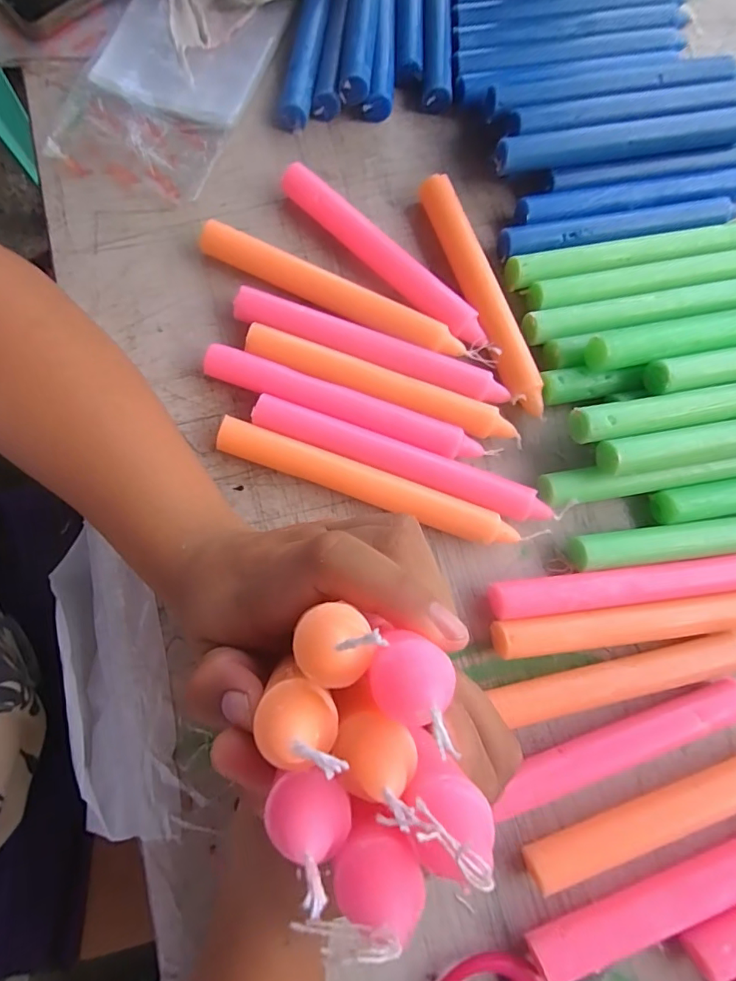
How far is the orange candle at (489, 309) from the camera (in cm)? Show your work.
Opposite edges: (429, 176), (539, 416)
Physical size ≈ 15.6 cm
Apparent size = √((539 - 429)² + (416 - 176)²) = 264 px
Focal length ≈ 480 px
Distance = focal length · physical size / apparent size = 480 · 15.6 / 264 = 28.4 cm
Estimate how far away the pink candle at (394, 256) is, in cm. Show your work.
Opposite edges: (284, 171), (487, 345)
Physical size ≈ 16.3 cm
Apparent size = √((487 - 284)² + (345 - 171)²) = 267 px
Distance = focal length · physical size / apparent size = 480 · 16.3 / 267 = 29.3 cm
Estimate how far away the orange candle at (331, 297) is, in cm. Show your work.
Opposite edges: (200, 232), (464, 354)
Physical size ≈ 17.1 cm
Apparent size = √((464 - 200)² + (354 - 232)²) = 291 px
Distance = focal length · physical size / apparent size = 480 · 17.1 / 291 = 28.2 cm
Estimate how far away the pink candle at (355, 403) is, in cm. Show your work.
Opposite edges: (204, 355), (482, 455)
Physical size ≈ 16.6 cm
Apparent size = √((482 - 204)² + (455 - 355)²) = 295 px
Distance = focal length · physical size / apparent size = 480 · 16.6 / 295 = 27.0 cm
